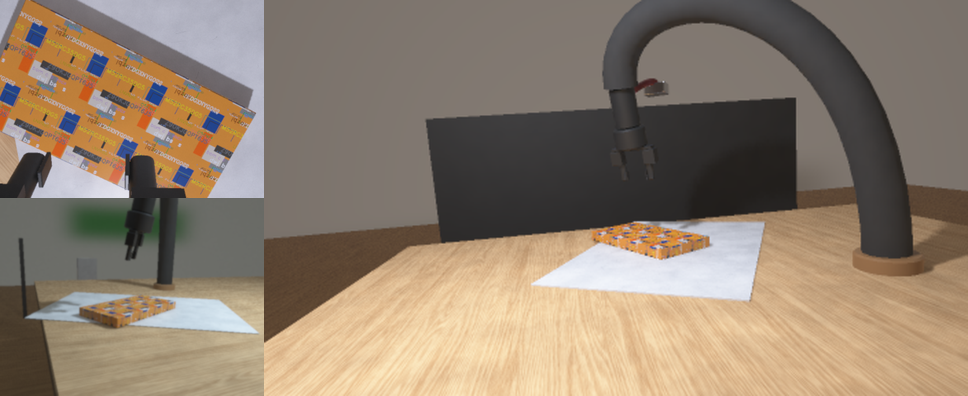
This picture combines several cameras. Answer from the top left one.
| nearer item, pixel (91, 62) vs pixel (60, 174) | pixel (91, 62) |
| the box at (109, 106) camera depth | 28.5 cm |
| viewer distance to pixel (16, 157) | 31.7 cm |
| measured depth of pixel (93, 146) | 29.2 cm |
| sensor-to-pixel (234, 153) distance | 31.9 cm |
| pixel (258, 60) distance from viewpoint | 30.1 cm |
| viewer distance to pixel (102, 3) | 28.7 cm |
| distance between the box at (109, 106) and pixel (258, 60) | 15.1 cm |
